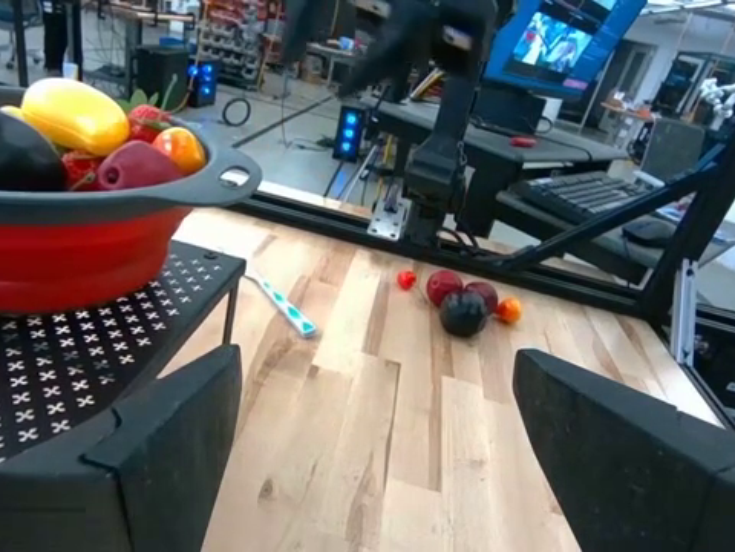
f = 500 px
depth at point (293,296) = 463 mm
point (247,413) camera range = 340 mm
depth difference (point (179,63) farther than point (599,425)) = 3119 mm
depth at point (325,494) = 303 mm
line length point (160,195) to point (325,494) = 207 mm
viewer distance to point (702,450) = 65 mm
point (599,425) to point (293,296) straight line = 397 mm
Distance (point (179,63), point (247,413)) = 3430 mm
